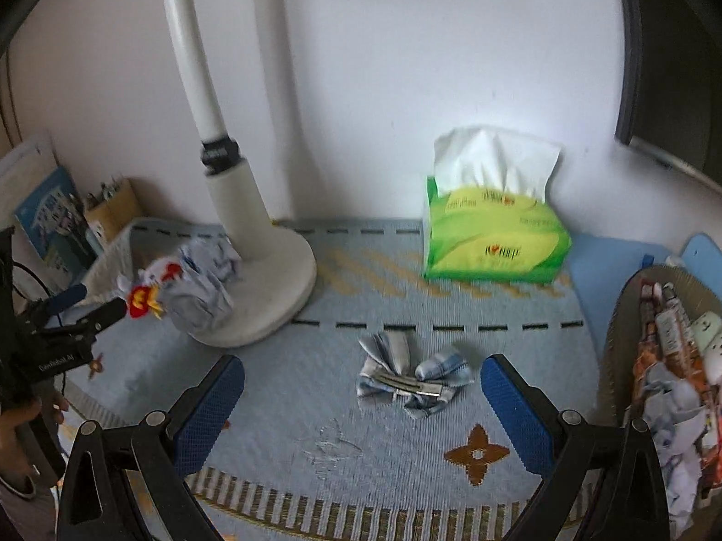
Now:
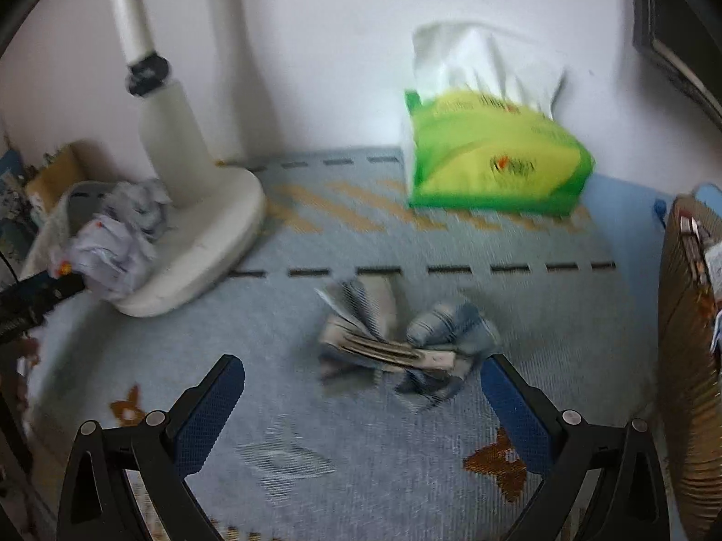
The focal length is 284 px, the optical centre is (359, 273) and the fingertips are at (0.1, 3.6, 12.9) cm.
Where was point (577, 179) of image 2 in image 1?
[556, 256]
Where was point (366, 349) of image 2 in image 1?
[387, 380]
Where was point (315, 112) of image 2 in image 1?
[354, 186]
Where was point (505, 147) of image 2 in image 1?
[497, 238]
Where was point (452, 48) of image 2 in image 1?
[465, 147]
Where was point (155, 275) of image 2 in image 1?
[232, 318]
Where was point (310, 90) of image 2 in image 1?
[351, 169]
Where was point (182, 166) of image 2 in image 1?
[248, 230]
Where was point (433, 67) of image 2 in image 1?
[449, 163]
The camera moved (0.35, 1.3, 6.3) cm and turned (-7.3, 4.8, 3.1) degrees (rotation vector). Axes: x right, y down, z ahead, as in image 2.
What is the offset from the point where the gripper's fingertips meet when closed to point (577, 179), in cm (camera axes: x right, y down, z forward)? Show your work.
In image 1: (556, 256)
Lens distortion: too large to triangulate
Depth by eye ~ 14.3 cm
Right of the camera ~ 14.9 cm
Down from the camera ~ -6.5 cm
From the fingertips = (right, down, depth) - fingertips = (14.9, -6.5, 14.3) - (0.1, 3.6, 12.9) = (14.8, -10.1, 1.4) cm
Would the fingertips close on that exact spot? no
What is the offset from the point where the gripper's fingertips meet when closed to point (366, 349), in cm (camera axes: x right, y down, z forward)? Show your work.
In image 1: (387, 380)
Lens distortion: too large to triangulate
Depth by eye ~ 10.5 cm
Right of the camera = (x - centre x) * depth / focal length = (366 - 359) * 10.5 / 284 = 0.3 cm
Down from the camera = (y - centre y) * depth / focal length = (349 - 273) * 10.5 / 284 = 2.8 cm
From the fingertips = (right, down, depth) - fingertips = (0.3, 2.8, 10.5) - (0.1, 3.6, 12.9) = (0.2, -0.8, -2.4) cm
Would the fingertips close on that exact spot? maybe
